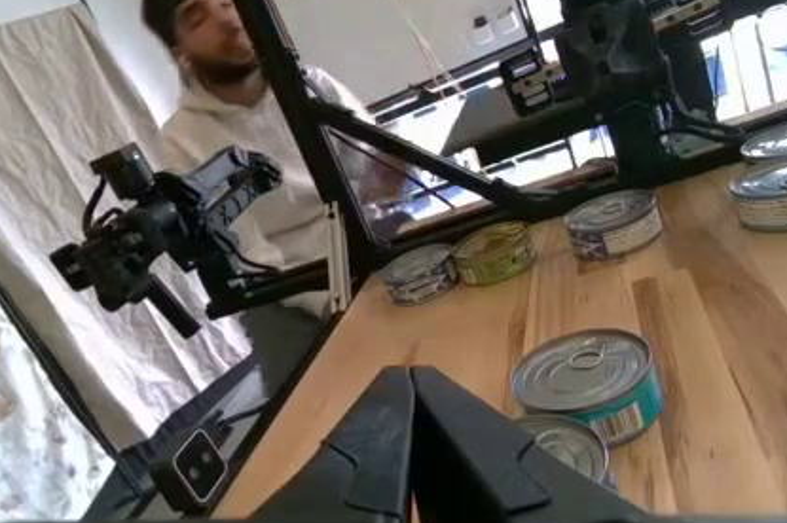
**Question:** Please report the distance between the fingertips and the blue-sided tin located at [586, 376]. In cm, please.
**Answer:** Looks like 28.6 centimeters.

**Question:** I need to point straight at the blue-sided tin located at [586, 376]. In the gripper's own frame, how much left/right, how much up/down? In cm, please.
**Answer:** The gripper should go 12.4 centimeters to the right and 12.3 centimeters down.

